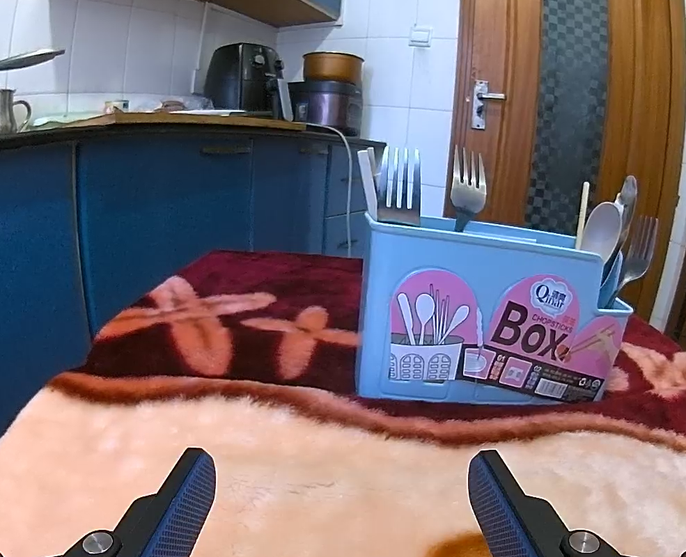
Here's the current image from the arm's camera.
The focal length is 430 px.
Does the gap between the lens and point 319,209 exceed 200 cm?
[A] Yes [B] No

B

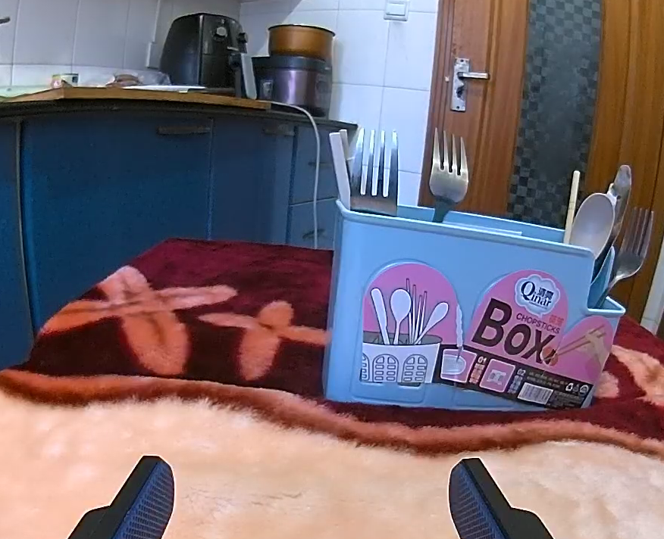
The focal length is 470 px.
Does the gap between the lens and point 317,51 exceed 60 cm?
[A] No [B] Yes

B

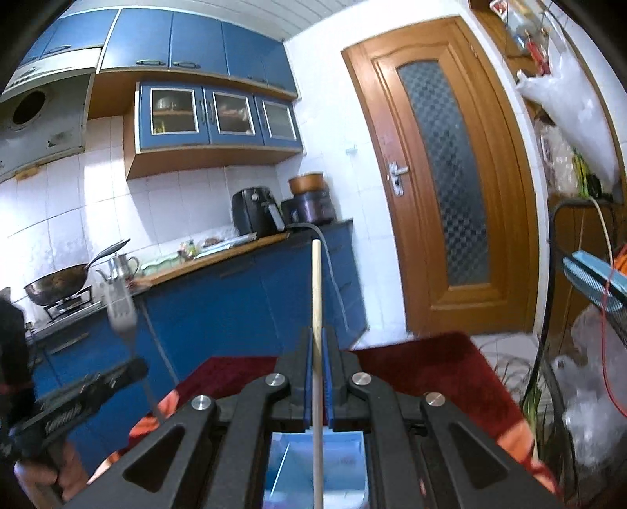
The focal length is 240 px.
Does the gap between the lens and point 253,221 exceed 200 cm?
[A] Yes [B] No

B

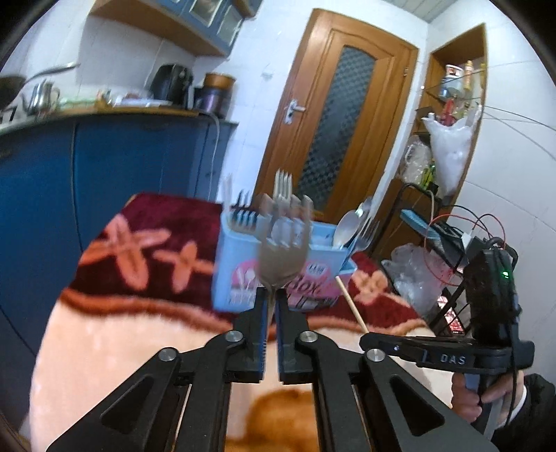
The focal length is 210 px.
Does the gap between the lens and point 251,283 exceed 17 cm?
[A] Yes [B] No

A

